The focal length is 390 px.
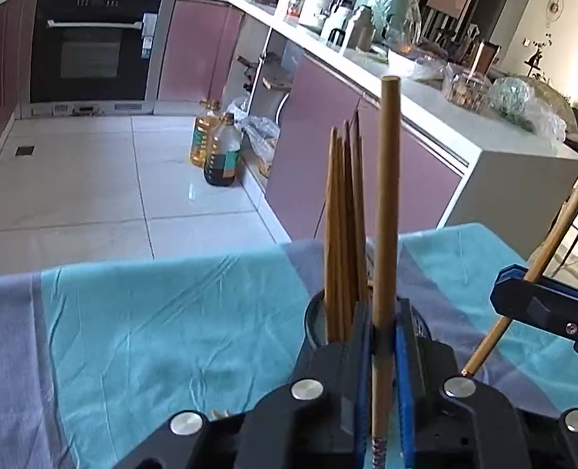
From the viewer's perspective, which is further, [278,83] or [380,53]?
[278,83]

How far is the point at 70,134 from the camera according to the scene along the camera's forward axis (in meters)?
1.890

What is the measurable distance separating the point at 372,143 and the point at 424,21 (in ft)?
9.842

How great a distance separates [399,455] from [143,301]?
244 mm

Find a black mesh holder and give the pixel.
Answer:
(314, 318)

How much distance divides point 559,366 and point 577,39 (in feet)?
18.223

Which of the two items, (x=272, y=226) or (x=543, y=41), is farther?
(x=543, y=41)

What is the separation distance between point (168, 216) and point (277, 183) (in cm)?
48.6

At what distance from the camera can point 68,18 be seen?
1656mm

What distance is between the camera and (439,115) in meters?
0.791

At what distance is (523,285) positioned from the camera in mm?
148

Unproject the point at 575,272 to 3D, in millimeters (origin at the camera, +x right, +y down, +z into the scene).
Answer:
(2062, 315, 2312)

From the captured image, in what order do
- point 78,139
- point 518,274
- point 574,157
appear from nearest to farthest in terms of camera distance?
point 518,274, point 574,157, point 78,139

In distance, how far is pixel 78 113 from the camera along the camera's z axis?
2044mm

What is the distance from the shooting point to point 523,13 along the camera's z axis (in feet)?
11.085

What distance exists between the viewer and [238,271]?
37.7cm

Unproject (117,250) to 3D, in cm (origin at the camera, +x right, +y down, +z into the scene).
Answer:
(-65.0, 6.6, 137.7)

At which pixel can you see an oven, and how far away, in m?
[93,56], 1.869 m

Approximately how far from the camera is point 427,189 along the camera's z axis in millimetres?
820
